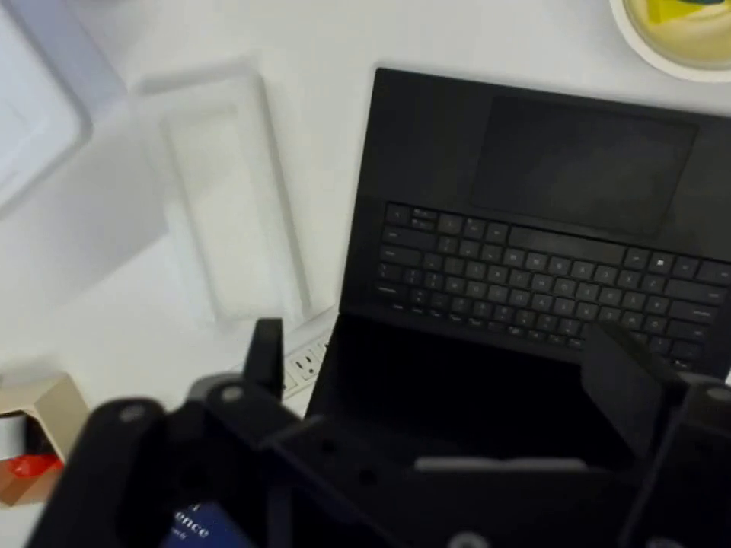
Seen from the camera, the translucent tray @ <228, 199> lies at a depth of fifty-one centimetres.
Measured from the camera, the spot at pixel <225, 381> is eleven centimetres away.
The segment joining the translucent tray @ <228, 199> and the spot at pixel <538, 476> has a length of forty-six centimetres.
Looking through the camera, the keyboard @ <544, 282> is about fifty centimetres away.
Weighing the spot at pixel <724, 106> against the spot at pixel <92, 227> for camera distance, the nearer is the spot at pixel <724, 106>.
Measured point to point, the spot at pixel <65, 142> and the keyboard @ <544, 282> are forty-three centimetres apart.
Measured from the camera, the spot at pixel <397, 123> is forty-seven centimetres away.
